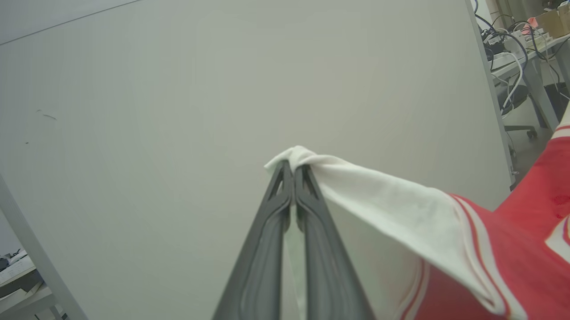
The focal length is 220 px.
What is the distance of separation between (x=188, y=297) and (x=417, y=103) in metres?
0.684

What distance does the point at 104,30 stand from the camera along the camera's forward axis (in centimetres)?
39.1

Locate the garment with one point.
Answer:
(449, 249)

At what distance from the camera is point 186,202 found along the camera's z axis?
17.04 inches

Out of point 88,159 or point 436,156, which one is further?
point 436,156

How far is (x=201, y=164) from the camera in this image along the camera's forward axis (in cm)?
43.5

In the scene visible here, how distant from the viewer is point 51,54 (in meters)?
0.381

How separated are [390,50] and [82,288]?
0.828 m

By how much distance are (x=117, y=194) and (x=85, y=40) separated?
0.295 metres

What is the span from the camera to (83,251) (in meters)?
0.399

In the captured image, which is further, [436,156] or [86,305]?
[436,156]

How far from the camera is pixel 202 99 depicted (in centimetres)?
43.0

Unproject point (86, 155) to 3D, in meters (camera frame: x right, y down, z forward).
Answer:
(-0.367, 0.005, 0.391)

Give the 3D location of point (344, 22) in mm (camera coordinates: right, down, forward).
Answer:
(134, -291, 478)

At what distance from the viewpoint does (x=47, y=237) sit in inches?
15.08

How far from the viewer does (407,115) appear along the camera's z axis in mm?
524

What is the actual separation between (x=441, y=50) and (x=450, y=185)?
353mm

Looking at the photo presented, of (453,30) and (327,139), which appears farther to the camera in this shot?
(453,30)
